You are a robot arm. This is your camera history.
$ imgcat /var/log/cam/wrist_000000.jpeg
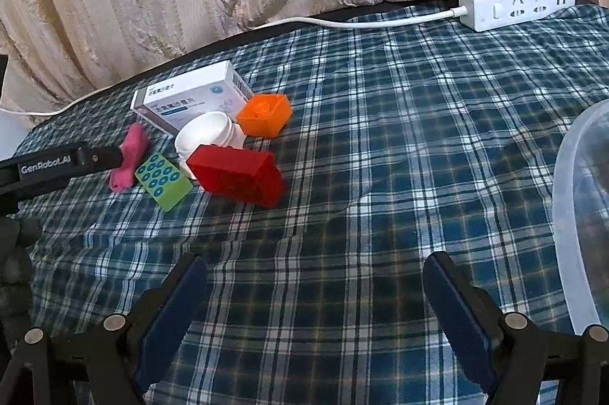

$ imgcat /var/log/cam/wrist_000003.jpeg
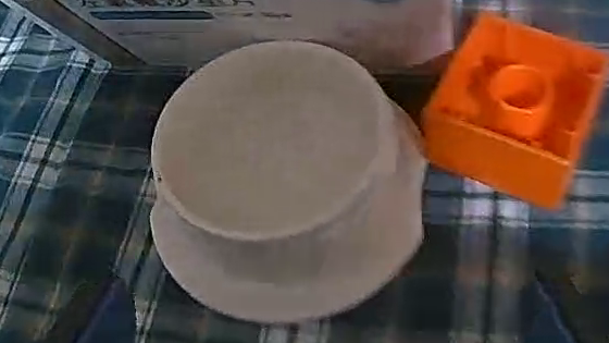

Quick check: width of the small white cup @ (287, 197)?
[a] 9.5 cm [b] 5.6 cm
b
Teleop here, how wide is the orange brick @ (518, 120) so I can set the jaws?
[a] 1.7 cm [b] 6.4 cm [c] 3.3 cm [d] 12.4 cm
c
